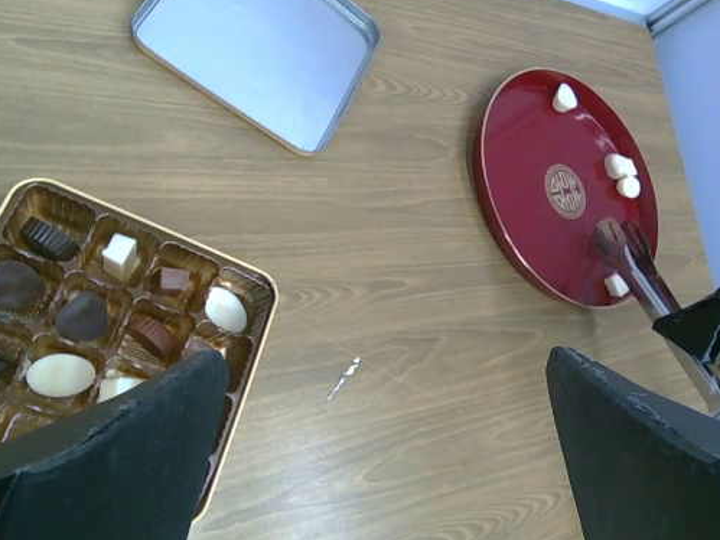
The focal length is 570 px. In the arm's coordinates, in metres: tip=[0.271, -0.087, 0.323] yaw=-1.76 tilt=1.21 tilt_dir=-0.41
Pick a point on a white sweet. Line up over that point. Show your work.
White sweet: pixel (59, 376)
Spot straight below the gripper: (177, 420)
Offset right in the picture: about -0.079 m
Offset up in the picture: about 0.026 m
Picture right, in the arm's axes = (cos(yaw), sin(yaw)) = (cos(-1.76), sin(-1.76)) = (-0.188, -0.982)
Picture up, in the arm's axes = (-sin(yaw), cos(yaw)) = (0.982, -0.188)
Move = offset right * picture right + offset up * picture up = -0.079 * (-0.188, -0.982) + 0.026 * (0.982, -0.188) = (0.040, 0.073) m
Target = tip + move = (0.271, -0.087) + (0.040, 0.073) = (0.311, -0.014) m
Length of the move = sqrt(0.040^2 + 0.073^2) = 0.083 m
Lined up before the move (within 0.02 m)? 0.083 >= 0.02, so no
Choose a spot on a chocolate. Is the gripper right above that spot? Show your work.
Chocolate: pixel (15, 286)
Spot straight below the gripper: (177, 420)
Offset right in the picture: about -0.111 m
Offset up in the picture: about 0.080 m
Picture right, in the arm's axes = (cos(yaw), sin(yaw)) = (cos(-1.76), sin(-1.76)) = (-0.188, -0.982)
Picture up, in the arm's axes = (-sin(yaw), cos(yaw)) = (0.982, -0.188)
Move = offset right * picture right + offset up * picture up = -0.111 * (-0.188, -0.982) + 0.080 * (0.982, -0.188) = (0.099, 0.094) m
Target = tip + move = (0.271, -0.087) + (0.099, 0.094) = (0.370, 0.007) m
Length of the move = sqrt(0.099^2 + 0.094^2) = 0.137 m
Lined up (within 0.02 m)? 0.137 >= 0.02, so no
